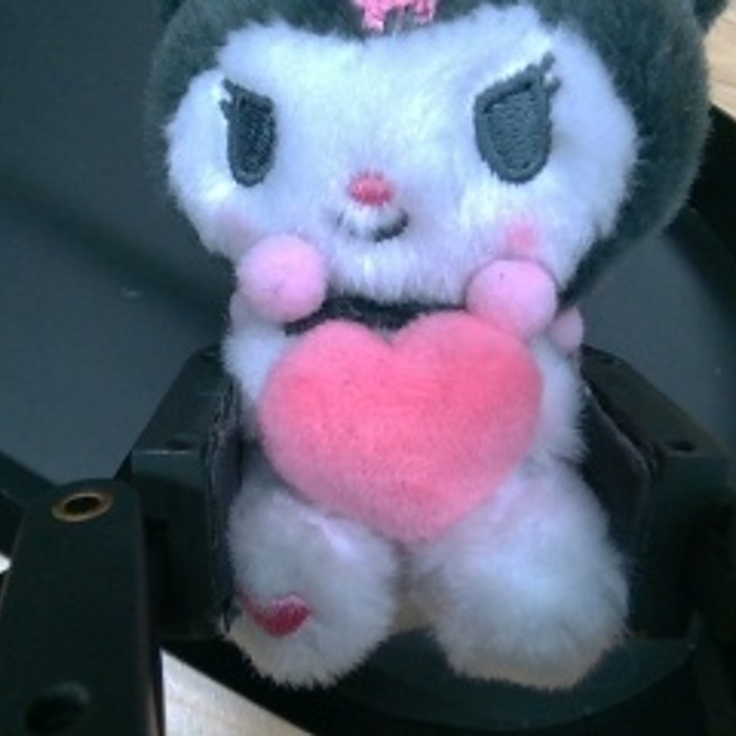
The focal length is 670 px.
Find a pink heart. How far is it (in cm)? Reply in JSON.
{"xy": [397, 418], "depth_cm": 6.2}
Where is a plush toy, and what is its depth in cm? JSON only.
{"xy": [424, 148], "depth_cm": 6.6}
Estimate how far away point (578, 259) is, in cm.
7.0
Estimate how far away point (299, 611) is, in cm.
6.8
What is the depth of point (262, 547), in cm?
6.9
